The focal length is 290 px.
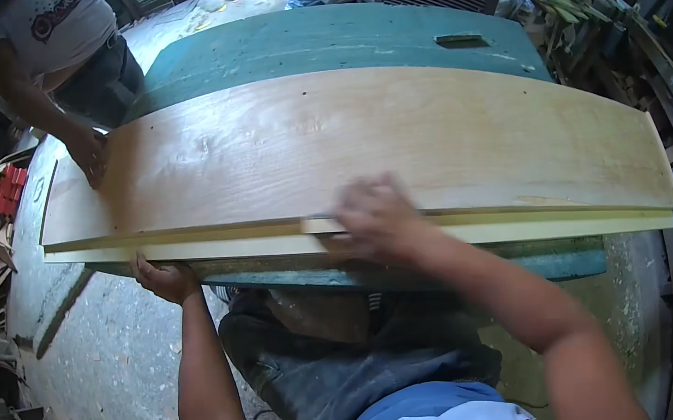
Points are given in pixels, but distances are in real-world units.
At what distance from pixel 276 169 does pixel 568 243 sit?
0.55 m

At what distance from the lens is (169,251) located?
0.45m

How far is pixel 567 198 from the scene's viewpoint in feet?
1.29

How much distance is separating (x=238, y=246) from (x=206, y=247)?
0.207 ft

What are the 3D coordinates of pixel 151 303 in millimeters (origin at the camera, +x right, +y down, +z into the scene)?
(-952, 438, 1161)

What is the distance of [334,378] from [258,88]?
0.57 metres

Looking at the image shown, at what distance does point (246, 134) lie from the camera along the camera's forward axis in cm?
48.4

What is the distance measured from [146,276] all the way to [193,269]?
0.336ft

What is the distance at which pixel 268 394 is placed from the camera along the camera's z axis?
0.48 metres

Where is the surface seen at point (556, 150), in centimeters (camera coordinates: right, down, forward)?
(41.5, -12.8, 41.7)

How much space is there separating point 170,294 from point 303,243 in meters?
0.29

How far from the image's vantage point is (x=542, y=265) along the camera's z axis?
1.283 feet

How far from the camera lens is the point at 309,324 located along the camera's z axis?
1.02 metres

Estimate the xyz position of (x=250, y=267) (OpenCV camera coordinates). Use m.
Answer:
(-0.145, 0.093, 0.453)

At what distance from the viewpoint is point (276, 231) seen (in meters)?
0.42

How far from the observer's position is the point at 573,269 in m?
0.38

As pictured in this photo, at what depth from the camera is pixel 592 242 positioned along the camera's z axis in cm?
39.3

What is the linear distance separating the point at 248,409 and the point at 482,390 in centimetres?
102.0
